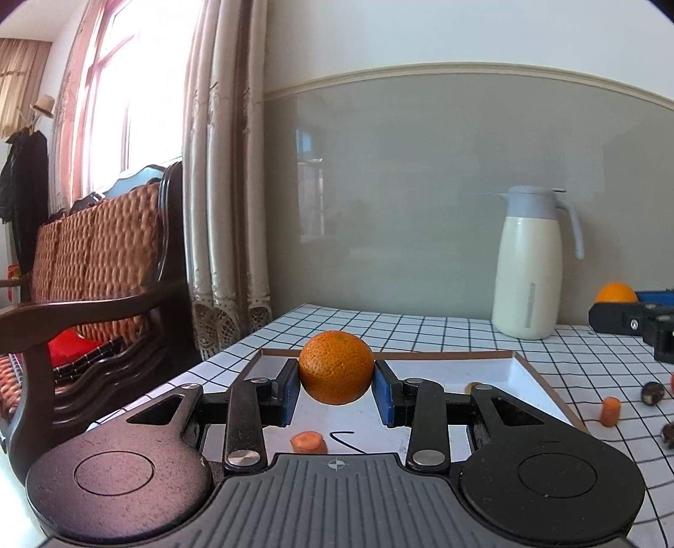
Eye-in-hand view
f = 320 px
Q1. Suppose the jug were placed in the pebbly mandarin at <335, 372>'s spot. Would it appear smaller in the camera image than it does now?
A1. no

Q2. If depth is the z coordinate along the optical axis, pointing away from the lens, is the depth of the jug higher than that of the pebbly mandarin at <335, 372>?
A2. yes

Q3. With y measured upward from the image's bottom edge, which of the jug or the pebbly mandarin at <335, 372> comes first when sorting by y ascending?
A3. the pebbly mandarin

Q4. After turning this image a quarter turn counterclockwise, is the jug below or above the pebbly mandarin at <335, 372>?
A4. above

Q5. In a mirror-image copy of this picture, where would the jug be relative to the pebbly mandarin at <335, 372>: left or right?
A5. left

